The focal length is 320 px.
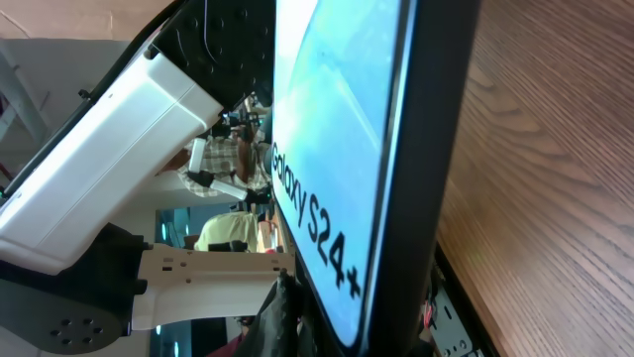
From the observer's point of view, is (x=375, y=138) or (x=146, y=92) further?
(x=146, y=92)

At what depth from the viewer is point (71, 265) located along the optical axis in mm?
250

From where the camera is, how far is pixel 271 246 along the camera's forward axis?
2081mm

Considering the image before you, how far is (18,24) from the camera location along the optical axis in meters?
0.544

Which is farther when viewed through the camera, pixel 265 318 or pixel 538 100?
pixel 538 100

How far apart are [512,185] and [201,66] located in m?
0.297

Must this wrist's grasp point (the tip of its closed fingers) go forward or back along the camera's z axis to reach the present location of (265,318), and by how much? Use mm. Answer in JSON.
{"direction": "back", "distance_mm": 27}

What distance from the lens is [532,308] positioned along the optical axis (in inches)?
11.83

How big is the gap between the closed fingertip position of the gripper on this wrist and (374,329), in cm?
5.5

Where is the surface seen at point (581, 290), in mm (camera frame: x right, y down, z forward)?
(217, 91, 258)

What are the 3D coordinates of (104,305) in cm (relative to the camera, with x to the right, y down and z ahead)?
(-16.8, 10.3, 25.5)

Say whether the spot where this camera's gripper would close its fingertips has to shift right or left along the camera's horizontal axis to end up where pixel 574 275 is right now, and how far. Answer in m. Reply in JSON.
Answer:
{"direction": "right", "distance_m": 0.215}

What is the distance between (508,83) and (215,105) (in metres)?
0.277

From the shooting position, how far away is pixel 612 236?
234mm

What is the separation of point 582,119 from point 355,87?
0.289 m

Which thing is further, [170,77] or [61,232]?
[61,232]

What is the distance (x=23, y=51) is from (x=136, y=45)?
420.5 centimetres

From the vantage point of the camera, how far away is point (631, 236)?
224 mm

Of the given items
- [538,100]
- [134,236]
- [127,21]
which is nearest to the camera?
[538,100]

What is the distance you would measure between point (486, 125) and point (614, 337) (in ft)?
0.670

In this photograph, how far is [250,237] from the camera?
2.409 m

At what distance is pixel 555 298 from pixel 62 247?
15.72 inches

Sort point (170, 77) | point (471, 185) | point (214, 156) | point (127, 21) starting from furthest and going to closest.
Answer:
point (214, 156)
point (127, 21)
point (471, 185)
point (170, 77)

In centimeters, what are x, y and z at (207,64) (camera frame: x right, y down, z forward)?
(-6.1, -6.4, 18.4)

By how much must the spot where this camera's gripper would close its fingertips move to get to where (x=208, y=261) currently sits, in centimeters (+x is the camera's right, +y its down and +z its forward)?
(-10.6, 5.0, 22.7)

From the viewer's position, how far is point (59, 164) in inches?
7.81

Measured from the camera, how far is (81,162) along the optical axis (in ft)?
0.656
